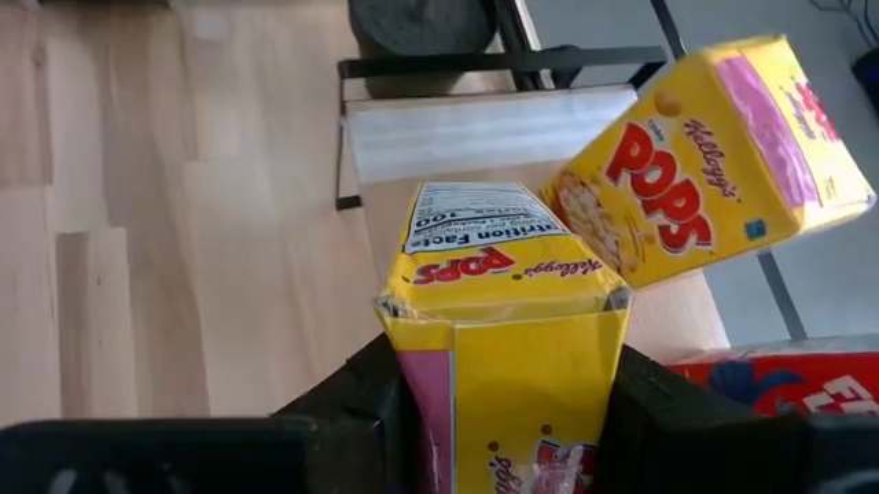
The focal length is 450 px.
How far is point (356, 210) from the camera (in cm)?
38.8
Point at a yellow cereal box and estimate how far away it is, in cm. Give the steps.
Position in the image: (718, 172)
Edges: (649, 92), (741, 252)
Size in pixels = √((741 - 649)² + (252 - 92)²) = 185 px
Actual size ≈ 7.1 cm
Distance = focal length · actual size / size in pixels = 450 · 7.1 / 185 = 17.3 cm
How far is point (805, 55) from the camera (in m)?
2.023
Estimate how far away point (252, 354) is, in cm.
33.3
